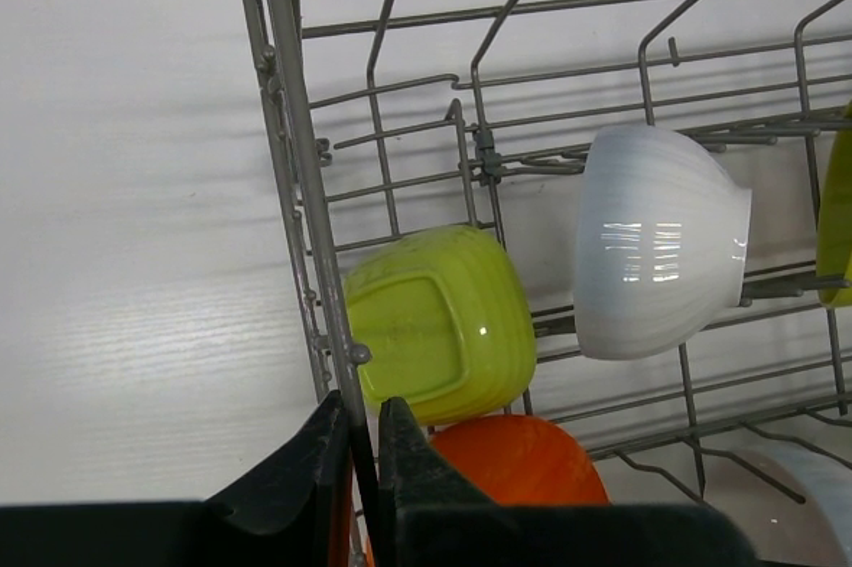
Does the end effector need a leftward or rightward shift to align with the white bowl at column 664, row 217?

Right, that's it.

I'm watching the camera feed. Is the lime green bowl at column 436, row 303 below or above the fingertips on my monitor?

In the picture, the lime green bowl at column 436, row 303 is above the fingertips.

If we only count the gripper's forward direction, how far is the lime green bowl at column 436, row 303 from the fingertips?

Around 9.6 centimetres to go.

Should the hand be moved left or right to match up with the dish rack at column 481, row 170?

Pretty sure it's right.

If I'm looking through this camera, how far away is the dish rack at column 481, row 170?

Somewhere near 35.3 centimetres.

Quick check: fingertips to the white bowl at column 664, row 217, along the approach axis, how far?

That'd be 10.6 centimetres.

